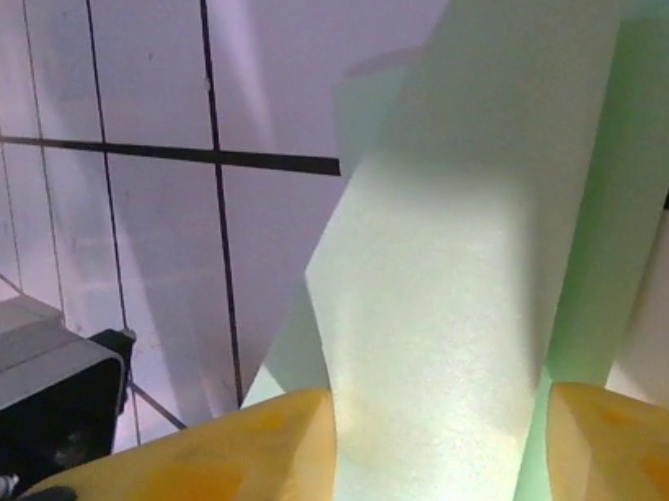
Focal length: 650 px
Gripper pointing at the paper seen at (474, 274) with under 5 centimetres of offset from its axis? Write 'absent' for anything that's not in the picture. yes
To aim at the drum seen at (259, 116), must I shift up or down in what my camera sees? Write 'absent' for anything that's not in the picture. absent
